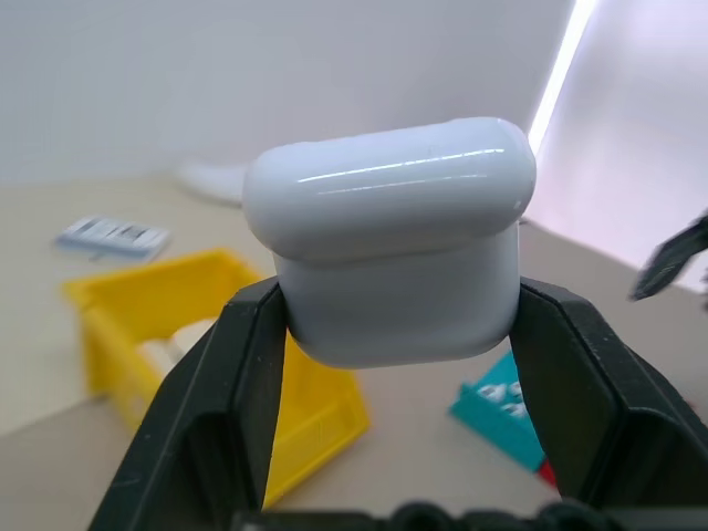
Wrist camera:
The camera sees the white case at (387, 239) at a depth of 77 millimeters.
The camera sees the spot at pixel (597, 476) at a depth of 64 millimeters.
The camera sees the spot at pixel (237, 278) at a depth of 312 millimeters.
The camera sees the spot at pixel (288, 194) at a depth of 75 millimeters.
